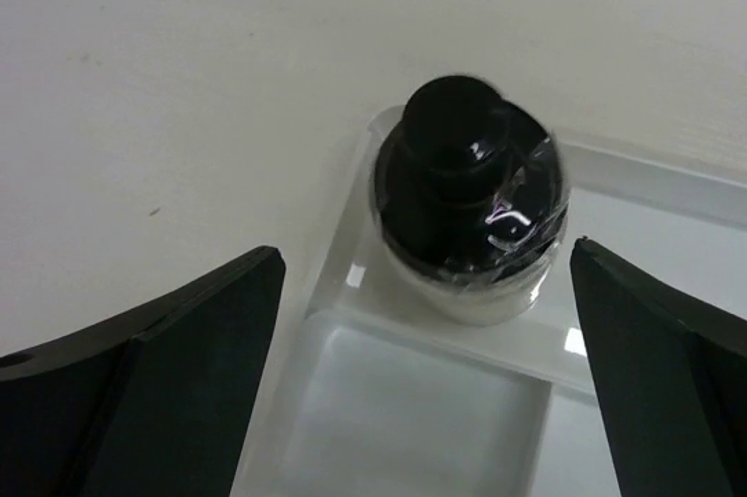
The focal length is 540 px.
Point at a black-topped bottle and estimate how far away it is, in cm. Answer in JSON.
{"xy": [470, 192], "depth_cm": 13.7}
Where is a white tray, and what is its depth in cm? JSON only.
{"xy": [403, 409], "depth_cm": 23.3}
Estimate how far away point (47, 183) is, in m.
0.294
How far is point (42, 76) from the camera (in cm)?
32.1
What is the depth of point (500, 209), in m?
0.144
